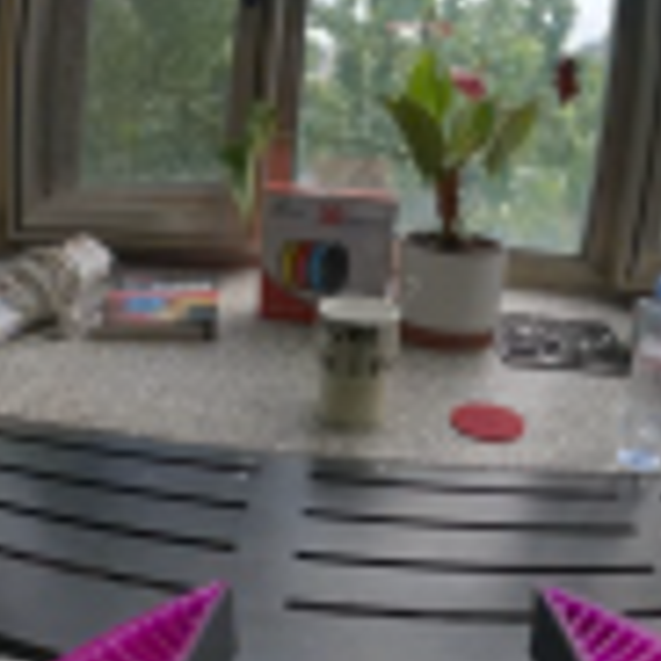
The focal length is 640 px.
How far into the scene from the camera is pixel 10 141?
1.190 meters

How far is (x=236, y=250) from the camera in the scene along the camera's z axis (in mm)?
1264

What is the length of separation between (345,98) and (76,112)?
22.92 inches

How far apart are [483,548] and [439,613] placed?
89mm

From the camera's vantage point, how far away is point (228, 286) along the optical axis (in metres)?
1.188

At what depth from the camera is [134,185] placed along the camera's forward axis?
1.299 meters

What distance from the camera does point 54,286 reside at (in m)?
0.908

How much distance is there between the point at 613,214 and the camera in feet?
4.064

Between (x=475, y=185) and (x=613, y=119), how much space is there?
32.7cm

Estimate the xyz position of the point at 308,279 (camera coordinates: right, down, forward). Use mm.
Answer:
(-35, -81, 1004)

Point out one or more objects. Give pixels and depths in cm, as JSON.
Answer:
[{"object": "plant", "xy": [453, 272], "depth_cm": 90.4}, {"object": "grey slatted table", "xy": [301, 526], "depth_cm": 54.0}]

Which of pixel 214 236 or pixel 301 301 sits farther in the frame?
pixel 214 236

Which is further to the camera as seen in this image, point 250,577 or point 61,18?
point 61,18

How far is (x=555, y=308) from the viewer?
1202 millimetres

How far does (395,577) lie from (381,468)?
6.33 inches

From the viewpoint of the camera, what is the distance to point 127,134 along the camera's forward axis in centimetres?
126.1

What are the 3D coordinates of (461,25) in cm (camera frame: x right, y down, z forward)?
(25.0, -61.4, 115.2)

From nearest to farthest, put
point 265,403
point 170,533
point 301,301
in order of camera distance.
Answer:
point 170,533, point 265,403, point 301,301
